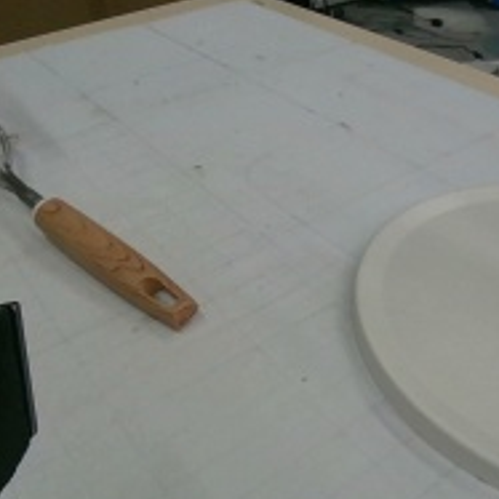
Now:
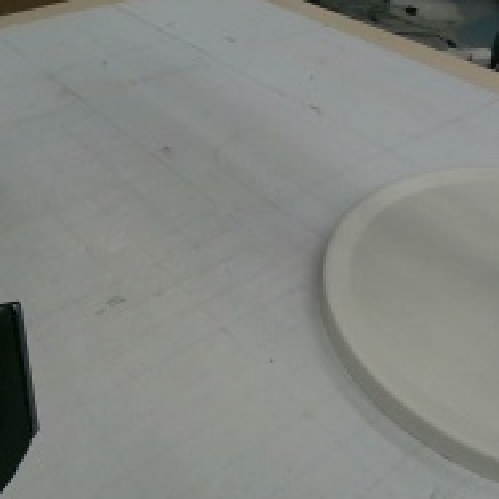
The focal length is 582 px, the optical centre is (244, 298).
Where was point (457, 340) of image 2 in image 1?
[491, 360]
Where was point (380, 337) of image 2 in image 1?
[413, 357]
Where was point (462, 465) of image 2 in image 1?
[498, 488]
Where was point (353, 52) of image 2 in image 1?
[382, 68]
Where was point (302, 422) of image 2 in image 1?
[336, 442]
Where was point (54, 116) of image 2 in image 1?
[88, 134]
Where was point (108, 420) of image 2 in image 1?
[144, 437]
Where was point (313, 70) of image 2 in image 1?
[342, 87]
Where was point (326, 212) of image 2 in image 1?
[357, 230]
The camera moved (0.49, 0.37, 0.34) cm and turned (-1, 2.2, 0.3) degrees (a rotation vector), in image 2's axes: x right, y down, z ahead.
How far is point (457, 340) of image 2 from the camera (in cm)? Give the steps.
Same point in image 1: (491, 360)
Lens distortion: small
With the camera's turn undone = (491, 360) rotated by (1, -2.2, -0.3) degrees = (465, 348)
Disparity in x = 465 - 457 = 8 px, too small to triangulate
Depth: about 24.5 cm
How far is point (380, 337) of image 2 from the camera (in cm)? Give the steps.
Same point in image 1: (413, 357)
Lens distortion: small
With the camera's turn undone = (413, 357) rotated by (1, -2.2, -0.3) degrees = (389, 345)
Disparity in x = 389 - 380 = 9 px, too small to triangulate
Depth: about 24.6 cm
